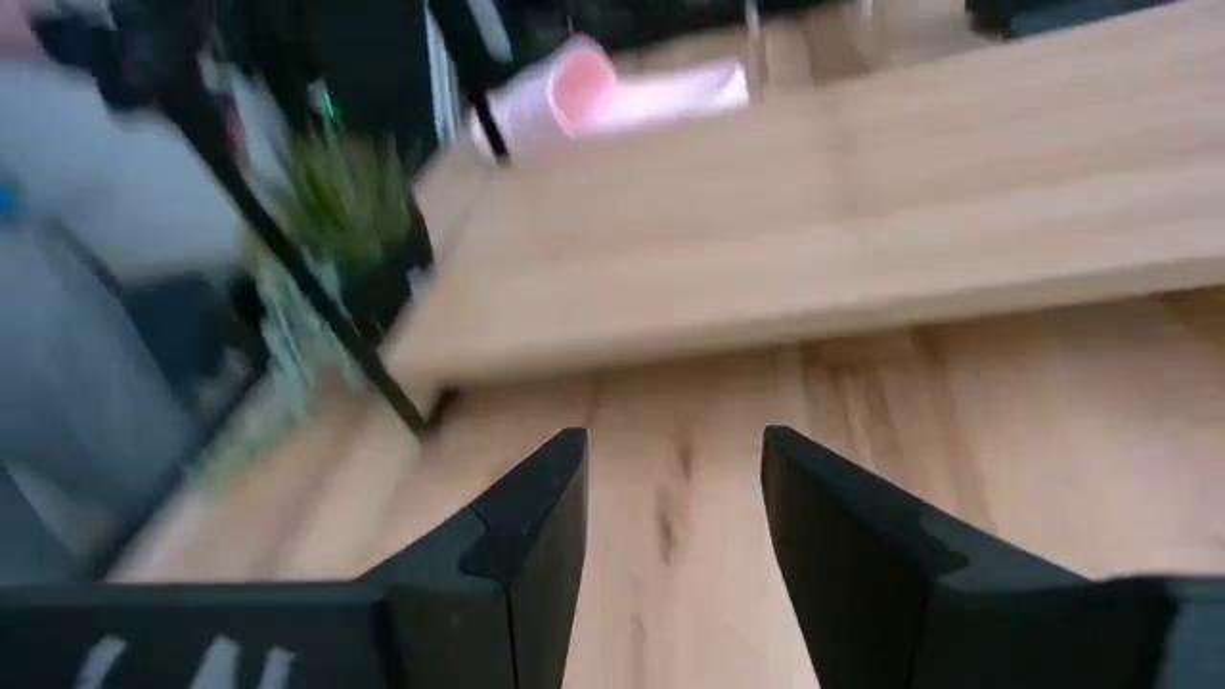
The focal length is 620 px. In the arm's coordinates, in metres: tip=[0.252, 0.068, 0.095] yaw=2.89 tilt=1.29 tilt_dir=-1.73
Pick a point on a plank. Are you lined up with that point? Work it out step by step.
Plank: at (802, 232)
Where the gripper would land if lowered straight down: (756, 634)
Offset right in the picture ≈ 0.049 m
Offset up in the picture ≈ 0.159 m
Picture right, in the arm's axes = (cos(yaw), sin(yaw)) = (cos(2.89), sin(2.89)) = (-0.969, 0.249)
Picture up, in the arm's axes = (-sin(yaw), cos(yaw)) = (-0.249, -0.969)
Move = offset right × picture right + offset up × picture up = 0.049 × (-0.969, 0.249) + 0.159 × (-0.249, -0.969) = (-0.087, -0.142) m
New position = tip + move = (0.252, 0.068) + (-0.087, -0.142) = (0.165, -0.074) m
Distance to move = √((-0.087)² + (-0.142)²) = 0.167 m
Lined up (within 0.02 m)? 0.167 ≥ 0.02, so no
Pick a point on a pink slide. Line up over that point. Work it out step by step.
Pink slide: at (613, 87)
Where the gripper would land if lowered straight down: (756, 634)
Offset right in the picture ≈ -0.036 m
Offset up in the picture ≈ 0.444 m
Picture right, in the arm's axes = (cos(yaw), sin(yaw)) = (cos(2.89), sin(2.89)) = (-0.969, 0.249)
Picture up, in the arm's axes = (-sin(yaw), cos(yaw)) = (-0.249, -0.969)
Move = offset right × picture right + offset up × picture up = -0.036 × (-0.969, 0.249) + 0.444 × (-0.249, -0.969) = (-0.076, -0.439) m
New position = tip + move = (0.252, 0.068) + (-0.076, -0.439) = (0.176, -0.371) m
Distance to move = √((-0.076)² + (-0.439)²) = 0.446 m
Already lined up (within 0.02 m)? 0.446 ≥ 0.02, so no
